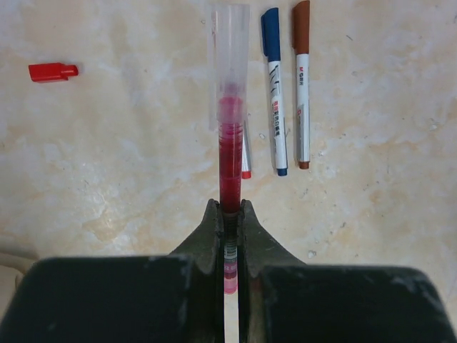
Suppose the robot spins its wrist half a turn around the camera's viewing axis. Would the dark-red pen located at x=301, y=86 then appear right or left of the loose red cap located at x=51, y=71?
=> left
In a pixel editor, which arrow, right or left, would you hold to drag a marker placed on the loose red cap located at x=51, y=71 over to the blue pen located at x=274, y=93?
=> right
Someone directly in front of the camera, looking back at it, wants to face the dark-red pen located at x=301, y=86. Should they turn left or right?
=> left
